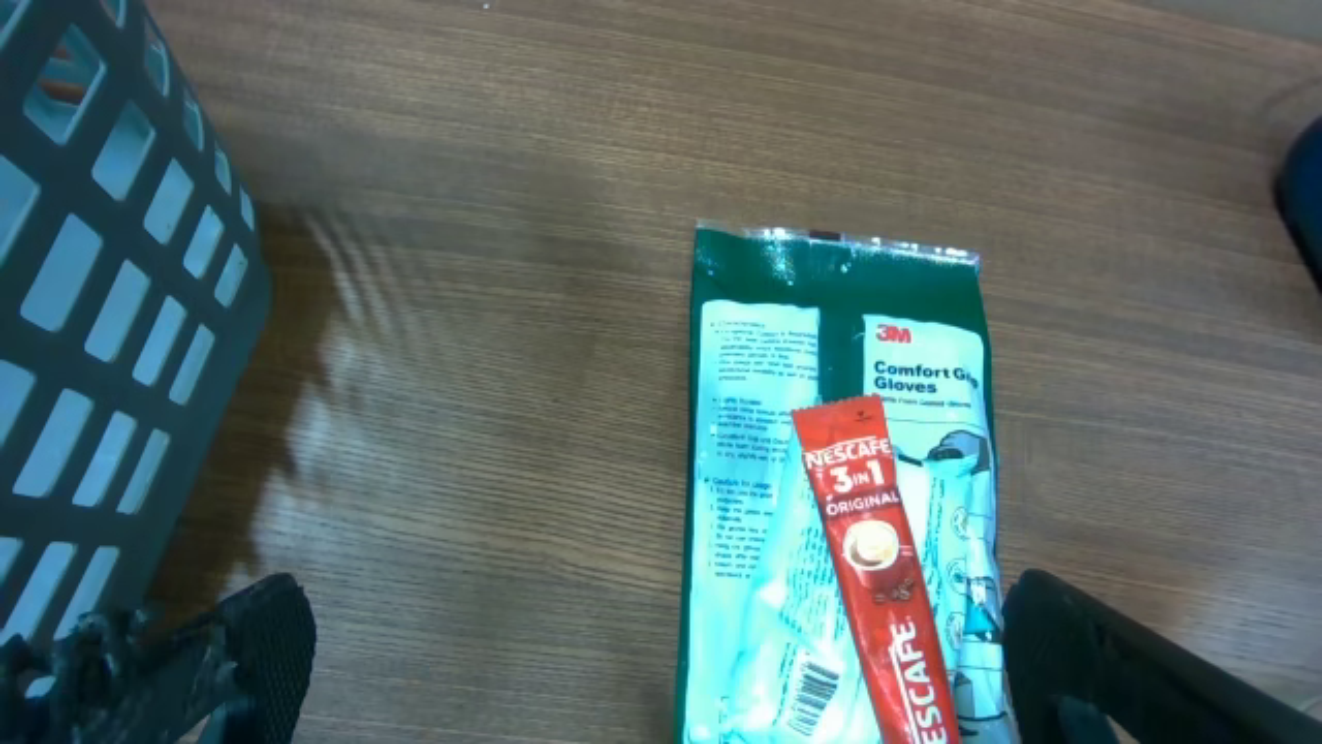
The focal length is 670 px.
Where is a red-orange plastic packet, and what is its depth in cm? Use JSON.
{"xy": [841, 426], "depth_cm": 23.8}
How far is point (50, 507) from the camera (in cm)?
17.1
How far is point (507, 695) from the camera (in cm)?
24.6
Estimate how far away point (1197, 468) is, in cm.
30.6
